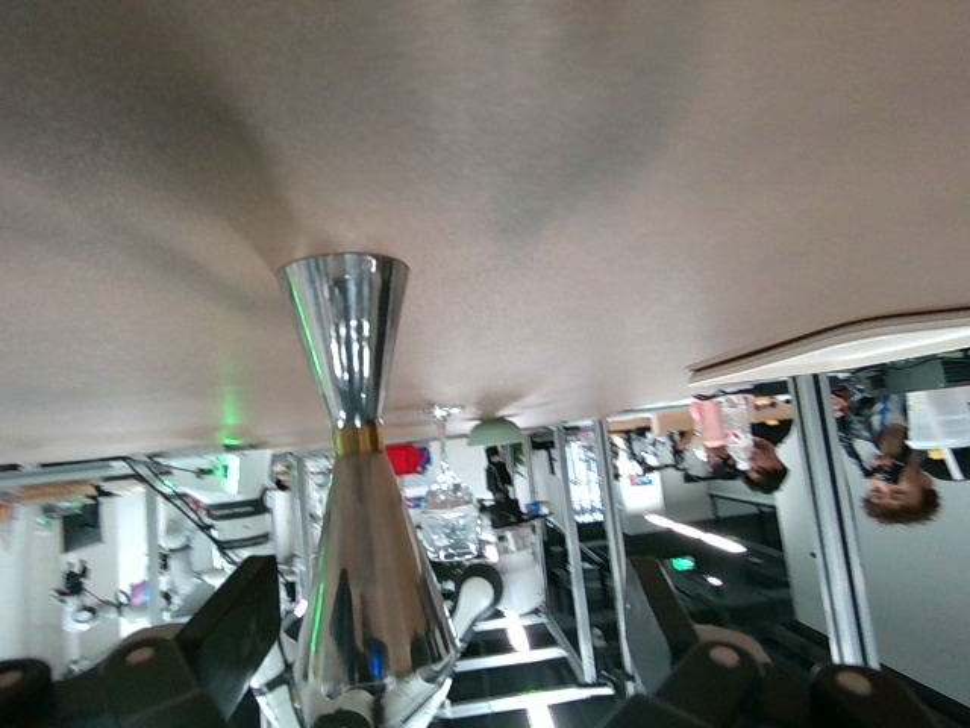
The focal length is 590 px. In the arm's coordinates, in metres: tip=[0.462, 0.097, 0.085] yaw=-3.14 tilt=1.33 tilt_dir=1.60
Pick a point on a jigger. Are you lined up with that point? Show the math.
Jigger: pixel (356, 501)
Spot straight below the gripper: (452, 592)
Error right in the picture ≈ -0.023 m
Error up in the picture ≈ 0.004 m
Picture right, in the arm's axes = (cos(yaw), sin(yaw)) = (cos(-3.14), sin(-3.14)) = (-1.000, -0.002)
Picture up, in the arm's axes = (-sin(yaw), cos(yaw)) = (0.002, -1.000)
Move = error right · picture right + error up · picture up = -0.023 · (-1.000, -0.002) + 0.004 · (0.002, -1.000) = (0.023, -0.004) m
Goal = tip + move = (0.462, 0.097) + (0.023, -0.004) = (0.485, 0.093) m
Length of the move = √(0.023² + (-0.004)²) = 0.023 m
Lined up (within 0.02 m)? 0.023 ≥ 0.02, so no
